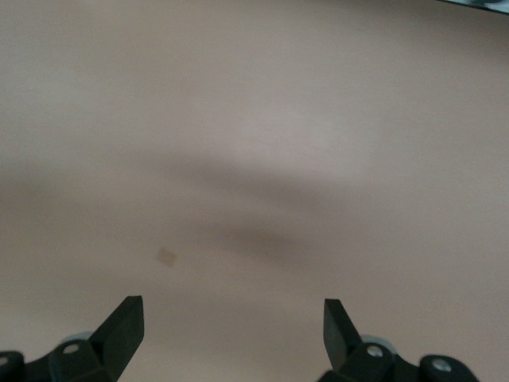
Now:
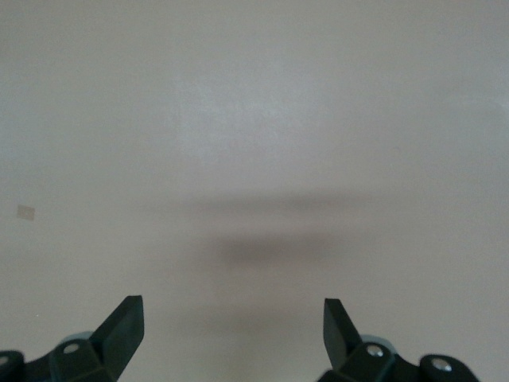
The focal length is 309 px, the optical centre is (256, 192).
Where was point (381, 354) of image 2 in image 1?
on the gripper
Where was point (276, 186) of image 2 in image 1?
[444, 302]
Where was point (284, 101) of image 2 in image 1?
[484, 216]
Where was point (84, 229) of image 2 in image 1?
[223, 289]
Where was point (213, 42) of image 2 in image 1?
[427, 135]
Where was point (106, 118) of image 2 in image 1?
[284, 183]
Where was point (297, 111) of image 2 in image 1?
[496, 231]
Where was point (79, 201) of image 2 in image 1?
[228, 260]
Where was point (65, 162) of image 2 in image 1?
[226, 217]
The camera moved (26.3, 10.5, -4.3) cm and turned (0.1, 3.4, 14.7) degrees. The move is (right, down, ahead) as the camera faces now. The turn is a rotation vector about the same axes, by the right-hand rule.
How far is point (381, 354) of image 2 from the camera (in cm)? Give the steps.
In image 1: it moves with the camera, so can't triangulate
Depth ≈ 10.1 cm
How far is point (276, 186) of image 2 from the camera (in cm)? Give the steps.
In image 1: (444, 302)
Lens distortion: small
Without the rotation = (444, 302) rotated by (-0.1, -3.4, -14.7) degrees = (441, 251)
Disparity in x = 441 − 276 = 165 px
Pixels from centre = 441 − 256 = 185 px
Depth = (focal length × move right − pixels from centre × move ahead) ÷ disparity = (309 × 26.3 − 185 × (-4.3)) ÷ 165 = (8126.7 − (-795.5)) ÷ 165 = 8922.2 ÷ 165 = 54.1 cm
